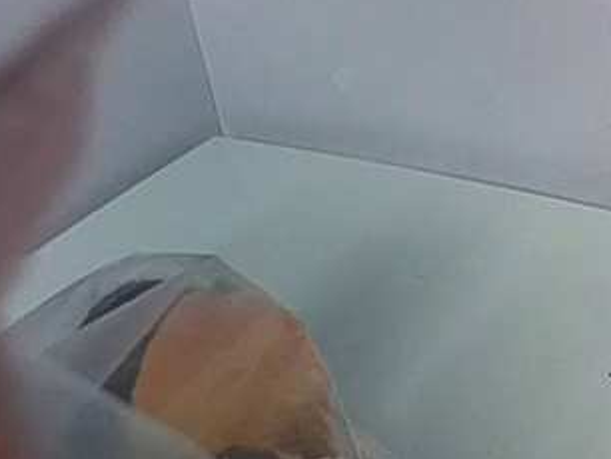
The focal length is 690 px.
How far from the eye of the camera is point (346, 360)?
0.343 meters

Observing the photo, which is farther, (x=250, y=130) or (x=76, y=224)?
(x=250, y=130)

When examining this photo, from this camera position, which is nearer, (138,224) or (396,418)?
(396,418)

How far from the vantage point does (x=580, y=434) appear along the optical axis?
272mm

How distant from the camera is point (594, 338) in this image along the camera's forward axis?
1.048 feet

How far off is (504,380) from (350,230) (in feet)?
0.550

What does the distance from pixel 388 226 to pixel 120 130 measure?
27.3 cm

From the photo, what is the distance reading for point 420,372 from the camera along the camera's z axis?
325 millimetres

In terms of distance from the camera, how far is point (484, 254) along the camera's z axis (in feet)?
1.304

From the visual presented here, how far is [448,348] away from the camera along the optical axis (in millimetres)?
337

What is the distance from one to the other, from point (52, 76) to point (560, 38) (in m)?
0.384

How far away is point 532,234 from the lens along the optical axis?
1.337 feet

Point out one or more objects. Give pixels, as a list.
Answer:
- blurred pink strip (10,458)

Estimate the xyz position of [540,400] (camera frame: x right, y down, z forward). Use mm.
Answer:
(107, 77, 293)

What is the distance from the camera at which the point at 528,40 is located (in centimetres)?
42.2

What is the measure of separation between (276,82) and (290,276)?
233 millimetres

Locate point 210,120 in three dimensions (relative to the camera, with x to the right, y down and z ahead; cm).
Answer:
(-9.2, -10.7, 66.3)

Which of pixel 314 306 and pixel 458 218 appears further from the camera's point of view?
pixel 458 218
